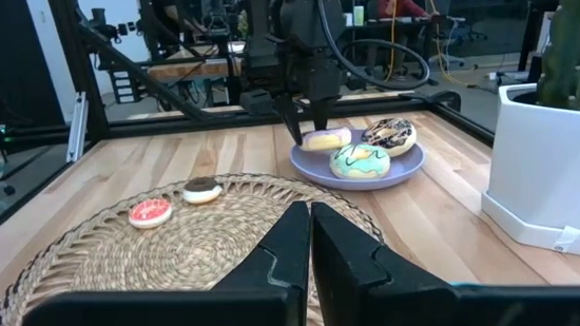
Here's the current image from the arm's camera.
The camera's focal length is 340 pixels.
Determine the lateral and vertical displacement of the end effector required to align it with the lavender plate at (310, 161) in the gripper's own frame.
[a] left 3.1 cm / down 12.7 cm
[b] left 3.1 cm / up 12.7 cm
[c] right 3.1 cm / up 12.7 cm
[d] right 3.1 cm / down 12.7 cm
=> d
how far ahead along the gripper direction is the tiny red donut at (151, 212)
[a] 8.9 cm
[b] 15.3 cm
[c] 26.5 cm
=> c
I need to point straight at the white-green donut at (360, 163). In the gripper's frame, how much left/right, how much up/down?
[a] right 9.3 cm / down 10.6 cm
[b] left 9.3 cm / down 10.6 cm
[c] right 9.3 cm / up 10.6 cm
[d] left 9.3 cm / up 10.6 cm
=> a
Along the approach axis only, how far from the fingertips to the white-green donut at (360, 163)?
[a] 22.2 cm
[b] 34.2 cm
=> b
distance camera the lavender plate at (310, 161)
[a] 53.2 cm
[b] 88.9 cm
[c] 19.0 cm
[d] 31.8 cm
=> a
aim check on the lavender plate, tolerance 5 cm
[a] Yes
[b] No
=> b
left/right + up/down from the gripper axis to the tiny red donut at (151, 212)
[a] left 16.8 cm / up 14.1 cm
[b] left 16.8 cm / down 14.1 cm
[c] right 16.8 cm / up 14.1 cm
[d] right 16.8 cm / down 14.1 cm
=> b
